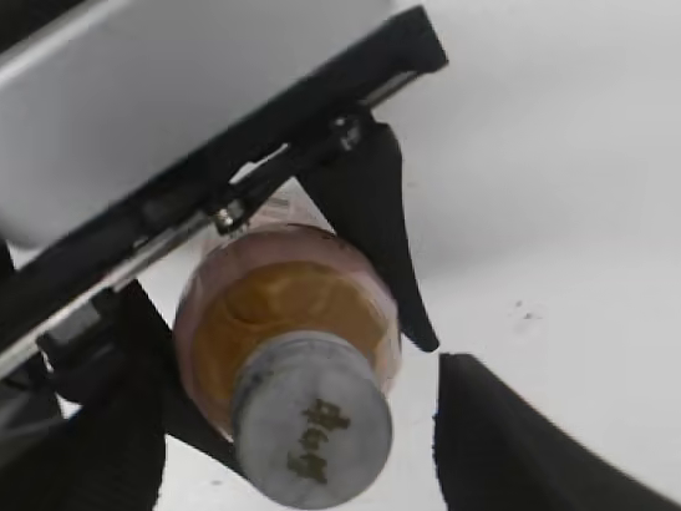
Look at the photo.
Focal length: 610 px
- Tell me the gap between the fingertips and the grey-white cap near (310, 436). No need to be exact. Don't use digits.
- fourteen millimetres
